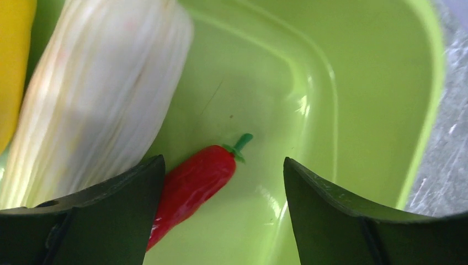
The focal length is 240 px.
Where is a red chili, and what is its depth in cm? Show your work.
Position in the image: (193, 181)
Edge pixels: (176, 167), (206, 200)
Apparent size = √((206 − 176)² + (200 − 167)²) = 45 px
Real size ≈ 2.8 cm
Depth = focal length × real size / apparent size = 240 × 2.8 / 45 = 14.9 cm
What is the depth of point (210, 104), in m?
0.160
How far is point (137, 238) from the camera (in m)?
0.107
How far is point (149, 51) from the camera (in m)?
0.099
